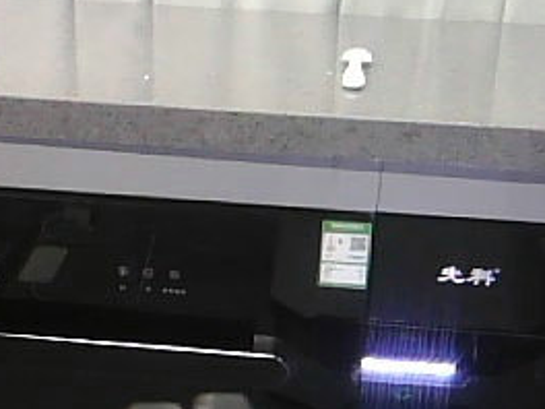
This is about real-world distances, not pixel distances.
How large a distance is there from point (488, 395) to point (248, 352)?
0.229 metres

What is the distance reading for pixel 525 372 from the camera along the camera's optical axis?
98.3 cm

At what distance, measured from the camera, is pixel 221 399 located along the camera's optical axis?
11.5 cm

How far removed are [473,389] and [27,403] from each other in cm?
42.8

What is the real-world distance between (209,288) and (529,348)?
0.979ft

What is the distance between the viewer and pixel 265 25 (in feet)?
4.485

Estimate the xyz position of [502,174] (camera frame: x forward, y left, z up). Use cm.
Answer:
(91.7, -19.7, 2.6)

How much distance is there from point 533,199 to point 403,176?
0.373 feet

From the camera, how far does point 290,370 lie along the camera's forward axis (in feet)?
3.236

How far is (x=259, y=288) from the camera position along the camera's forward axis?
96.2 centimetres

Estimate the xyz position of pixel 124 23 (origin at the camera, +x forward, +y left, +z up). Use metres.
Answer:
(1.308, 0.189, 0.231)

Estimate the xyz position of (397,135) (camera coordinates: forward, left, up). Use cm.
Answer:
(89.9, -10.6, 5.9)

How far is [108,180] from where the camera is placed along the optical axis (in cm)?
92.9

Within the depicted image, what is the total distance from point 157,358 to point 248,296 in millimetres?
104

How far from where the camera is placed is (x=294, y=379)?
0.991 metres

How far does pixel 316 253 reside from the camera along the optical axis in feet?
3.114

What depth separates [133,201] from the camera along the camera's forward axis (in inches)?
36.82

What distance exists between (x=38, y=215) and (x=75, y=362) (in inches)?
5.81
